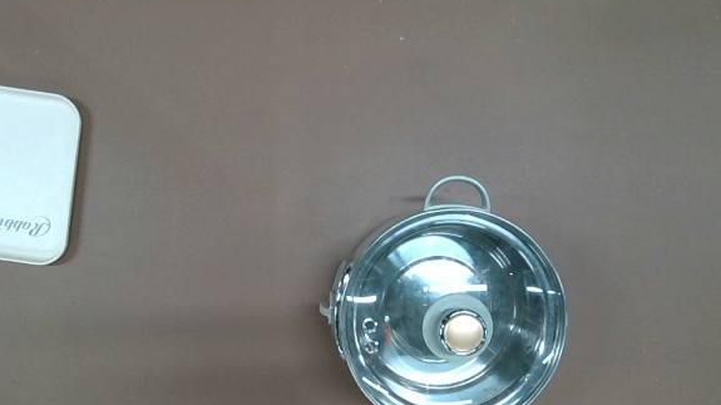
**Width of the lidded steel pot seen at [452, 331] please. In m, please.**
0.245 m.

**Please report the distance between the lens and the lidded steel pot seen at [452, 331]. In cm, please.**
46.5 cm.

